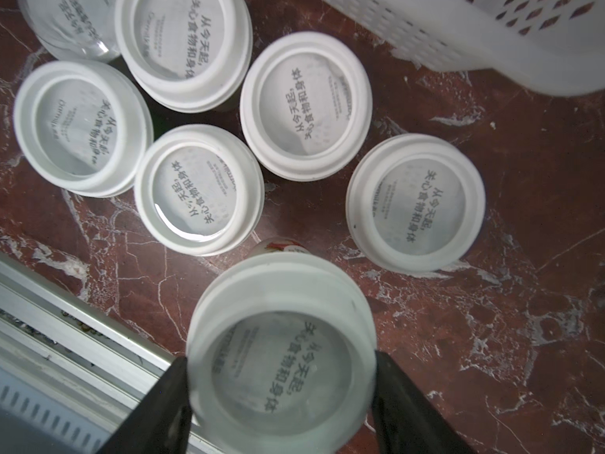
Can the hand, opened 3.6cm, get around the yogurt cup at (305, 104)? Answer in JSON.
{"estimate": false}

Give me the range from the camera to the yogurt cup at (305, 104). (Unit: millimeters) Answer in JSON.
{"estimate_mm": 150}

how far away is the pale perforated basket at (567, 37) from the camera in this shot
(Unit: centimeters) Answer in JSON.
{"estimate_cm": 12.1}

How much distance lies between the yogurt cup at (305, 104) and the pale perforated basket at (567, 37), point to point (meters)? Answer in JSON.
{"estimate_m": 0.123}

